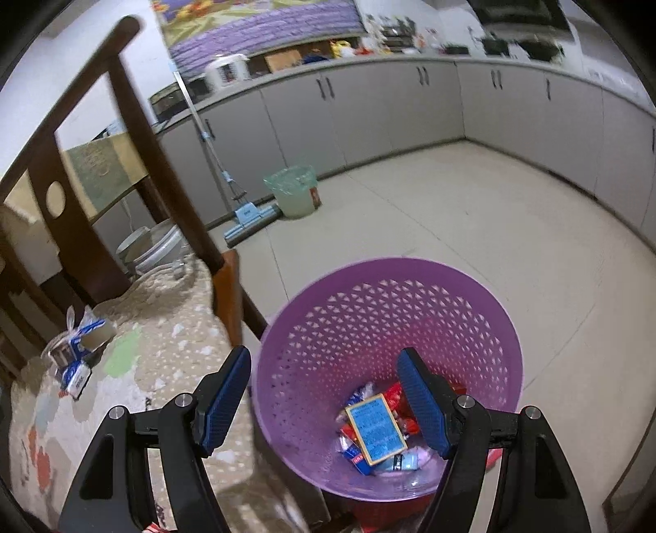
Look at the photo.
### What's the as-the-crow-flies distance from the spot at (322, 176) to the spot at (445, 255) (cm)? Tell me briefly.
Taking depth into account, the spot at (322, 176) and the spot at (445, 255) are 103.1 cm apart.

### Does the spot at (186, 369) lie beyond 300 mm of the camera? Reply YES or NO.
NO.

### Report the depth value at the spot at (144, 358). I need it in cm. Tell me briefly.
The camera sees the spot at (144, 358) at a depth of 21.4 cm.

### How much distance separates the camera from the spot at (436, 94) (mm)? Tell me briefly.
The spot at (436, 94) appears at a camera distance of 1323 mm.

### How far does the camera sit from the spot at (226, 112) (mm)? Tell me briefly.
Seen from the camera, the spot at (226, 112) lies at a depth of 1078 mm.

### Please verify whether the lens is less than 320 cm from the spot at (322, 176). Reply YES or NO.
YES.

